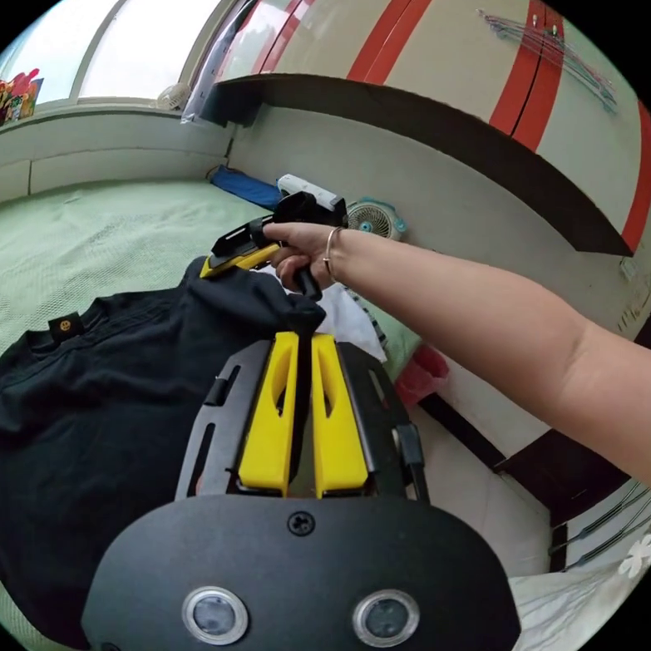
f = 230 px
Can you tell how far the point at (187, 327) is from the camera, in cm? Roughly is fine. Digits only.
35
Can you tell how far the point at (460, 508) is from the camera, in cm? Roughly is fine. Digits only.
94
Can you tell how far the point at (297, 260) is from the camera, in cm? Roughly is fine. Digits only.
28
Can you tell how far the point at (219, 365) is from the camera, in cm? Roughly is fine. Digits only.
32
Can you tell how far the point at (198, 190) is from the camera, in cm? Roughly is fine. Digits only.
106
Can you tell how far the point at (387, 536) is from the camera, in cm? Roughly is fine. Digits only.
4
